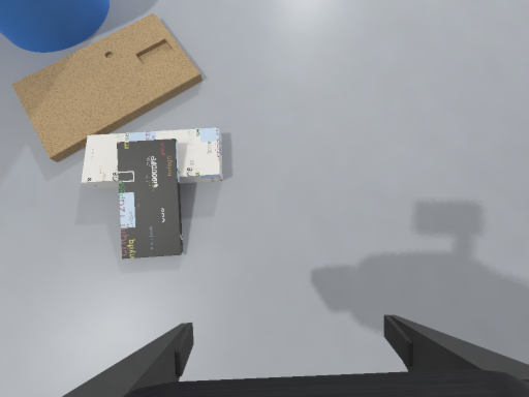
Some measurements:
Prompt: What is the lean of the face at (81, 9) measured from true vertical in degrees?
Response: 3°

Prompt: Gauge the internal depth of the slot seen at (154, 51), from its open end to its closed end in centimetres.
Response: 0.5cm

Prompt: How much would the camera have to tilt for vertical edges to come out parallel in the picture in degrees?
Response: 73°

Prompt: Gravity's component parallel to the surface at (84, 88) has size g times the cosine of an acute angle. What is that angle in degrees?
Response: 90°

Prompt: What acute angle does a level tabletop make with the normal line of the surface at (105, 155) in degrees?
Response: 90°

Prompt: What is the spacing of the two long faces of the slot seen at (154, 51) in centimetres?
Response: 1.9cm

